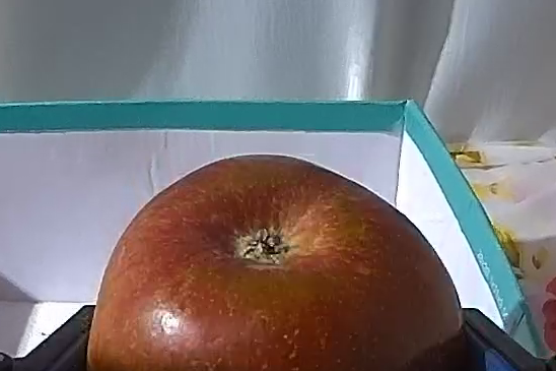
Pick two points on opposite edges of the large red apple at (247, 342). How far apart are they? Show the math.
Real size ~ 5.6 cm
Edges: (90, 339), (463, 347)
Size in pixels = sqrt((463 - 90)**2 + (347 - 339)**2) = 373 px
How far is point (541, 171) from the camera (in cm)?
43.7
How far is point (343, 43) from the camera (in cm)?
40.8
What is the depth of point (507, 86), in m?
0.434
